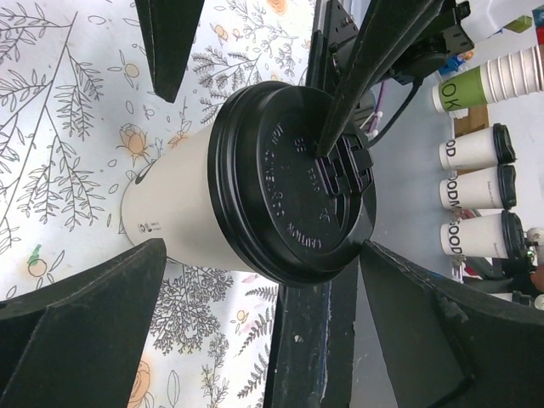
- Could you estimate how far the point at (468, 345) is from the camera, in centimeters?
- 7.1 cm
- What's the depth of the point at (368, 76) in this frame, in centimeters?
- 11.0 cm
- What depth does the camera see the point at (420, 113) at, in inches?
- 25.9 in
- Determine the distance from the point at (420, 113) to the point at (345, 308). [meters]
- 0.475 m
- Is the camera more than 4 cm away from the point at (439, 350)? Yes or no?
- yes
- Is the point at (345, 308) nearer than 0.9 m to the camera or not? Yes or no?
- yes
